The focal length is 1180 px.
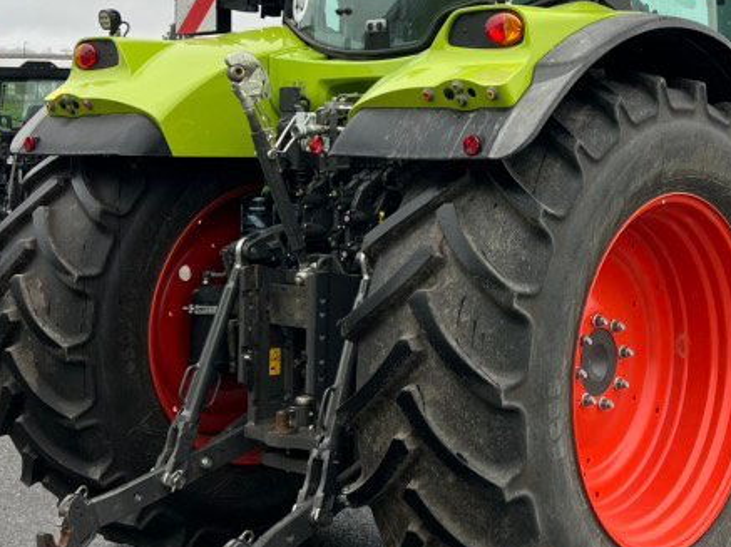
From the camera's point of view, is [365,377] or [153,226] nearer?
[365,377]

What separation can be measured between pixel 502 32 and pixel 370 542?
6.40 ft

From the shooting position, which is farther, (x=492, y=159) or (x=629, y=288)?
(x=629, y=288)

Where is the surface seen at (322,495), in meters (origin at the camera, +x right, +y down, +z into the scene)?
(-0.09, 0.49, 2.72)

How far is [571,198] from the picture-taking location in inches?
102

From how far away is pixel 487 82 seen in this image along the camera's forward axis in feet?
8.44

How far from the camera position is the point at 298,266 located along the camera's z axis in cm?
309

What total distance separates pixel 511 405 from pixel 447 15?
1.22m

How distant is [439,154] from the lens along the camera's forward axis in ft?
8.35

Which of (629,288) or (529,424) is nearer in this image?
(529,424)

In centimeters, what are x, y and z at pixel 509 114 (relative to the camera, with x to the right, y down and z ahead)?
(31, -35, 255)

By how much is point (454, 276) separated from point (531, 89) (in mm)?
455

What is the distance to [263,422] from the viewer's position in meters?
3.12

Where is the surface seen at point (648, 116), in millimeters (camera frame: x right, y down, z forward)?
(685, -379, 2791)

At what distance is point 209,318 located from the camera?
11.6 ft

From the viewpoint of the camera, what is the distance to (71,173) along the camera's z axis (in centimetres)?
355

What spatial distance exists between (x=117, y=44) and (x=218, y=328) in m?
1.07

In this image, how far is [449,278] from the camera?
255 centimetres

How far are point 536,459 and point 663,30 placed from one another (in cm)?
118

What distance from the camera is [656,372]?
3.38 m

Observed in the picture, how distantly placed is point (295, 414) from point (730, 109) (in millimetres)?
1414
